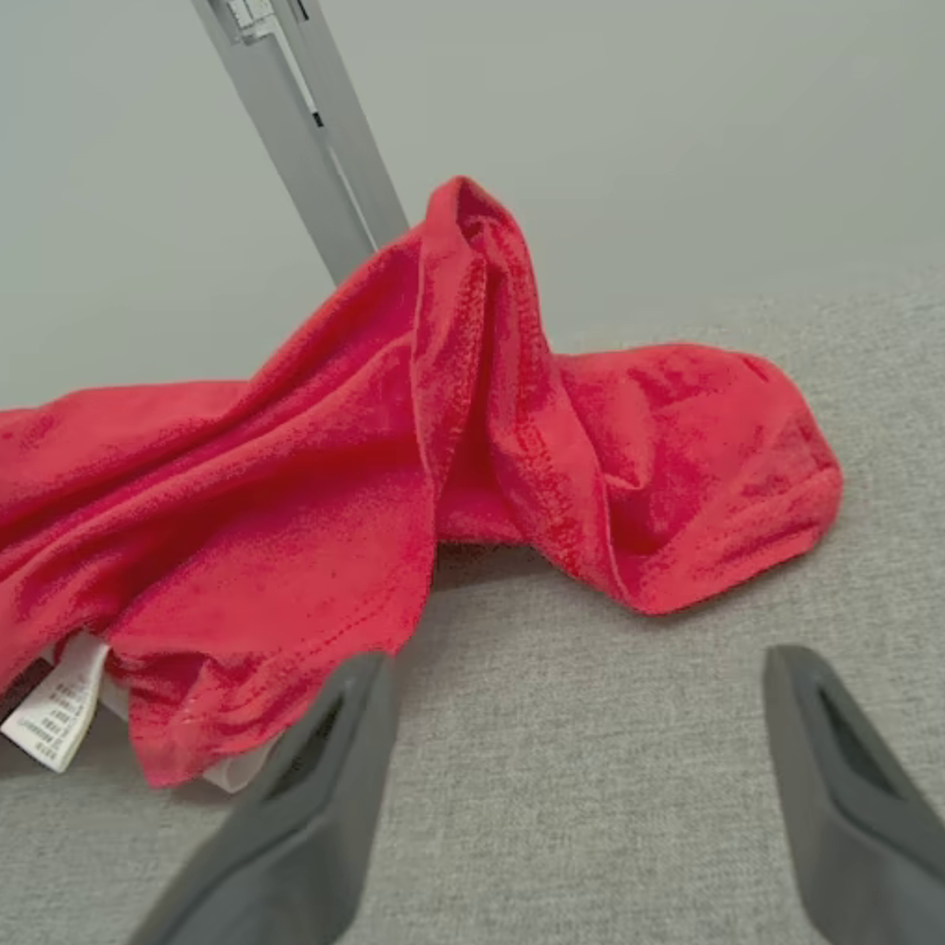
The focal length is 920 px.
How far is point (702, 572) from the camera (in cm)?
22.1
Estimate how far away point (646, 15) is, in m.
0.570
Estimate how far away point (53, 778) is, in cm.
25.3
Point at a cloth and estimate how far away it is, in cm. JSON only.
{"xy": [201, 519], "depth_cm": 23.1}
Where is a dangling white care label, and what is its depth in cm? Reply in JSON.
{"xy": [45, 724], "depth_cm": 22.3}
